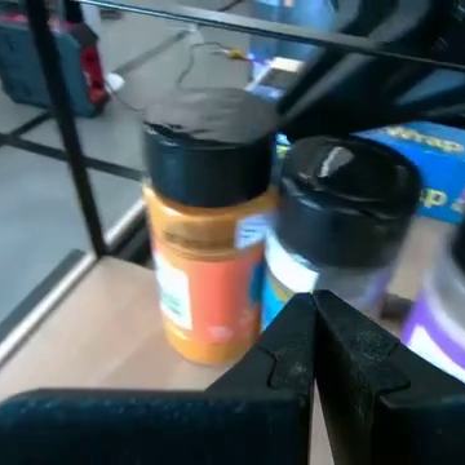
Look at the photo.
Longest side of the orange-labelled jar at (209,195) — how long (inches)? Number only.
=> 4
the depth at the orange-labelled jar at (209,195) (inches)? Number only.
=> 5
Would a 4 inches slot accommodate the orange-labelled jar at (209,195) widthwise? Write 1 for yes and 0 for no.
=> 1
